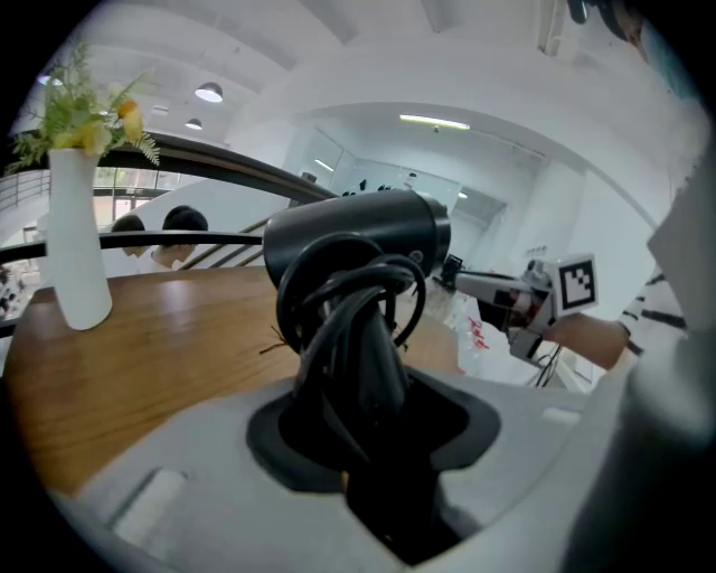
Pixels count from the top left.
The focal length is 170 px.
<question>Along the viewing direction, how far away is the spot at pixel 461,158?</question>
<answer>Approximately 266.2cm.</answer>
<question>what depth is the spot at pixel 298,264 at</question>
<answer>9.4cm or so.</answer>
<question>I'd like the distance from the camera to the spot at pixel 227,302.</question>
<answer>It's 29.9cm away.</answer>
<question>Which is closer to where the photo was taken from, the spot at pixel 486,302 or the spot at pixel 391,203?</question>
<answer>That would be the spot at pixel 391,203.</answer>
<question>how far apart the spot at pixel 417,338 and the spot at pixel 461,158</question>
<answer>I'd say 389.9cm.</answer>
